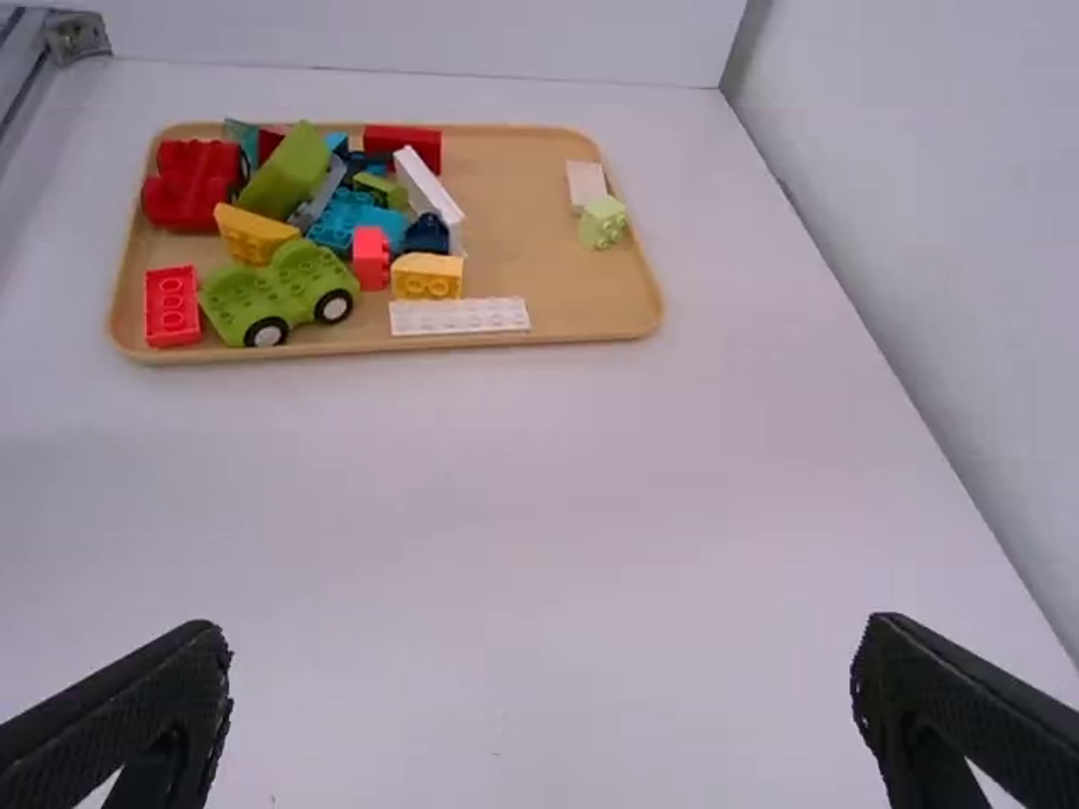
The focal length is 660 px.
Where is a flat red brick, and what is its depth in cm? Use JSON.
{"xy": [174, 304], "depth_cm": 43.2}
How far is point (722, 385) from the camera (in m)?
0.472
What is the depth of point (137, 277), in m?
0.452
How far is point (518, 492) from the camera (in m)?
0.396
